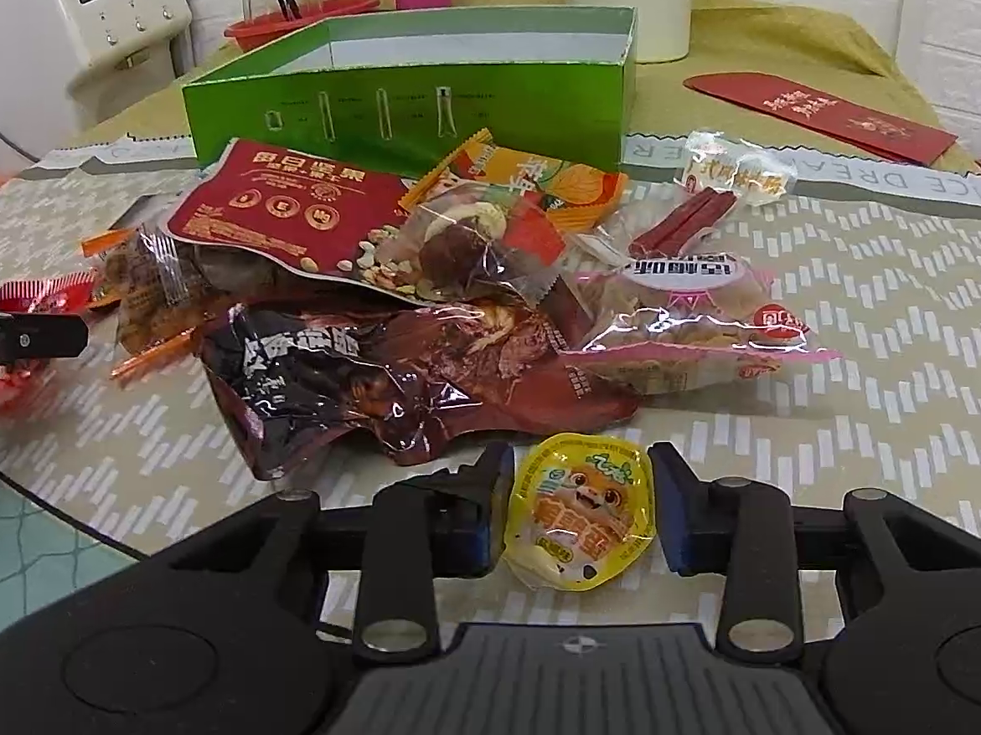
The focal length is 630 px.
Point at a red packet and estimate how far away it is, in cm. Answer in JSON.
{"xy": [903, 141], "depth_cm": 41.3}
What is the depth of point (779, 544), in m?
0.074
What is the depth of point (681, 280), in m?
0.199
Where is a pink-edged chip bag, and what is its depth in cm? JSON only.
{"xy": [689, 321], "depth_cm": 19.0}
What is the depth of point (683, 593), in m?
0.148
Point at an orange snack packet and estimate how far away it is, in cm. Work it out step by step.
Position in the image: (581, 193)
Opposite edges: (435, 168), (621, 193)
Apparent size = √((621 − 435)² + (193 − 168)²) = 188 px
Physical size ≈ 9.2 cm
Depth = focal length × physical size / apparent size = 630 × 9.2 / 188 = 30.8 cm
